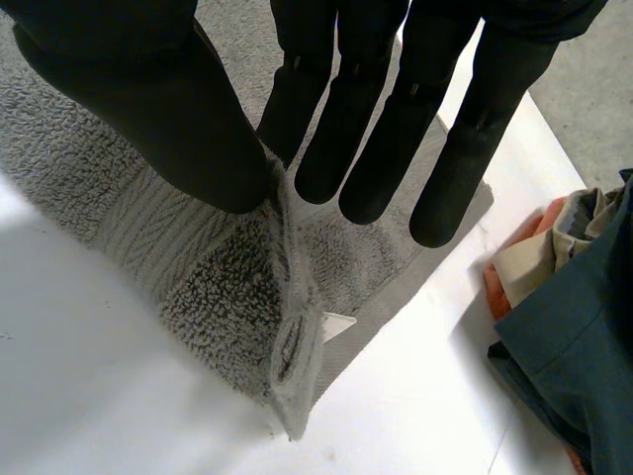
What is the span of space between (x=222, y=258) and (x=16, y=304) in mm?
73

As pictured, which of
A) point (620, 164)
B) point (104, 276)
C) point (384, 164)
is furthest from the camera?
point (620, 164)

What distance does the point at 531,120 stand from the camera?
56.7cm

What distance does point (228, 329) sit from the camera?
0.167 m

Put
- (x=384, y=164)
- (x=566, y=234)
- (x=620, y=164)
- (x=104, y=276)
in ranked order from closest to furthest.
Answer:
(x=384, y=164) < (x=104, y=276) < (x=566, y=234) < (x=620, y=164)

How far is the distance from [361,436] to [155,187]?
6.14 inches

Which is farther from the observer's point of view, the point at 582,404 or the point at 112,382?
the point at 582,404

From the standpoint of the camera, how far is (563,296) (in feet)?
0.711

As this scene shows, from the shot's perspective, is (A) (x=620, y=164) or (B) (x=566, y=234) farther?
(A) (x=620, y=164)

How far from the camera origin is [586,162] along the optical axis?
0.604 meters

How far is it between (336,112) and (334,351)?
127 millimetres

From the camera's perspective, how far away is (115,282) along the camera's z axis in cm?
15.6

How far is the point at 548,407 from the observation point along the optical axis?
24.2 cm

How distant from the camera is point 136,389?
146mm

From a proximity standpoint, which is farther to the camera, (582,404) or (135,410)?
(582,404)

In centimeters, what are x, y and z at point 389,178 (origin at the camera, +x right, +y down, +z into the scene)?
(2.5, -1.8, 12.9)

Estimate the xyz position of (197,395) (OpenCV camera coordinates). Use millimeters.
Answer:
(-47, 66, 158)

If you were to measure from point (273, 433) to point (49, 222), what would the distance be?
0.418ft

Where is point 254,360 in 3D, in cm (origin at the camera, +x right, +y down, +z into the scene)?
(-2.5, 5.5, 17.0)

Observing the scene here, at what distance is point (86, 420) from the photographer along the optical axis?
134mm

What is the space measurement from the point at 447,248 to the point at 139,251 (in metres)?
0.223

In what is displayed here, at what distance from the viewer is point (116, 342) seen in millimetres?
148

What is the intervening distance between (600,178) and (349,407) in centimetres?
61.4
